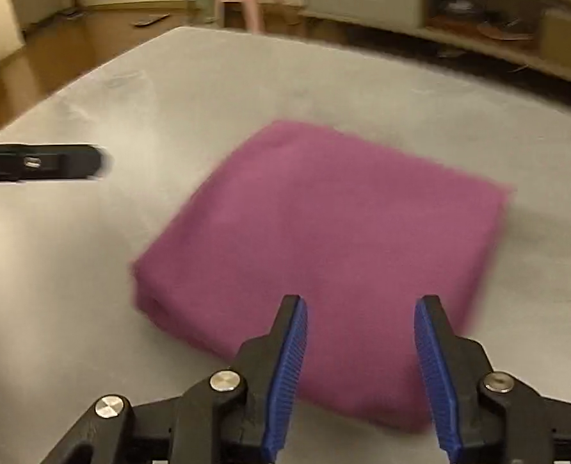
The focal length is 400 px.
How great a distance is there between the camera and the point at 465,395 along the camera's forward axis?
77mm

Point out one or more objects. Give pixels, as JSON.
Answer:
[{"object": "long sideboard", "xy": [546, 18]}, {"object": "cloth", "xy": [329, 229]}]

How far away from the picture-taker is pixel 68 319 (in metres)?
0.310

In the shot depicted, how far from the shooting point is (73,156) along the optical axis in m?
0.263

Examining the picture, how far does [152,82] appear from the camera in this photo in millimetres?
604

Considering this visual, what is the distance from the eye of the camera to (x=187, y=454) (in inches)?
2.62

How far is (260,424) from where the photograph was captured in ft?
0.255

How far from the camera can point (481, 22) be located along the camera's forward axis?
4.710 feet

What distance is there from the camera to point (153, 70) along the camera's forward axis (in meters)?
0.642
